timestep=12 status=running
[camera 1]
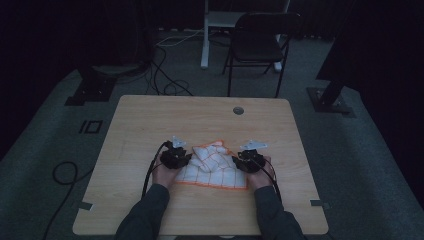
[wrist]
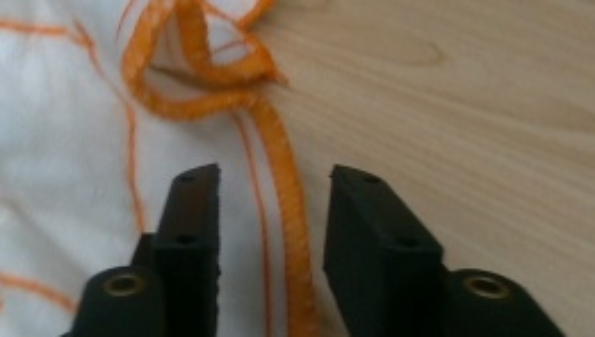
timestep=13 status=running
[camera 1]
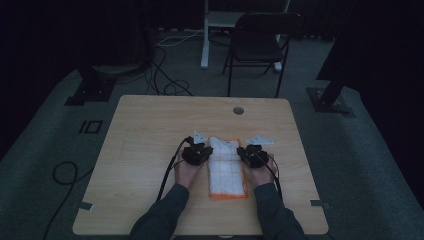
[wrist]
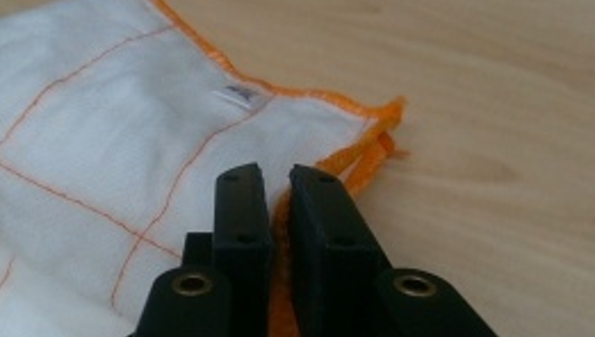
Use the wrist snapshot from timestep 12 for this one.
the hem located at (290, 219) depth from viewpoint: 110 millimeters
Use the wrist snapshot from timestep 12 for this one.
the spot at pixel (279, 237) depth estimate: 107 millimeters
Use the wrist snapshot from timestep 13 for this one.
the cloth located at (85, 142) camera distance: 118 millimeters
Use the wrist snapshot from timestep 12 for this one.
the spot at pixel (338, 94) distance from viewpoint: 159 millimeters
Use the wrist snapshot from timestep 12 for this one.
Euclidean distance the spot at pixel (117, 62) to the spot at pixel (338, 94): 70 millimeters
